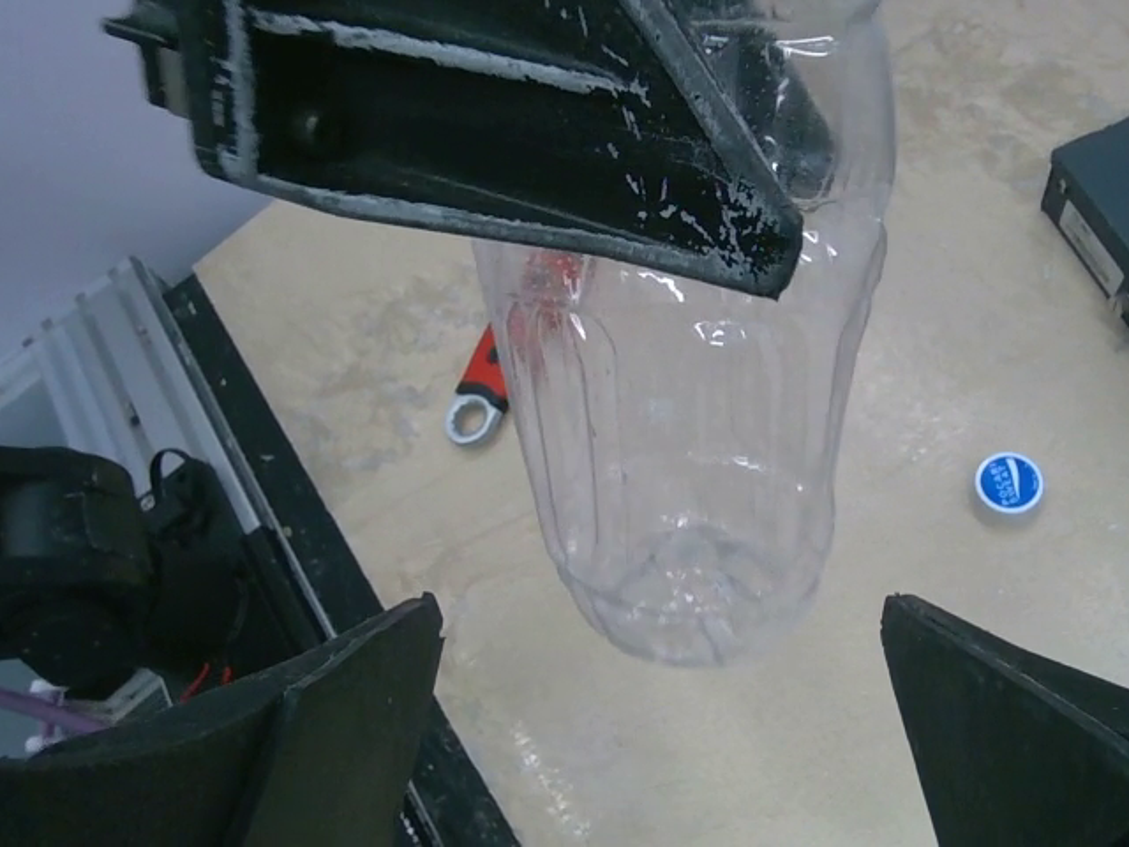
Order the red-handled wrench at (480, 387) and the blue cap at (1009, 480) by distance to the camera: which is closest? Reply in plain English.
Checking the red-handled wrench at (480, 387) against the blue cap at (1009, 480), the one with less depth is the blue cap.
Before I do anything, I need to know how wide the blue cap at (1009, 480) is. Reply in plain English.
To fit around the blue cap at (1009, 480), the fingers should spread 2.9cm.
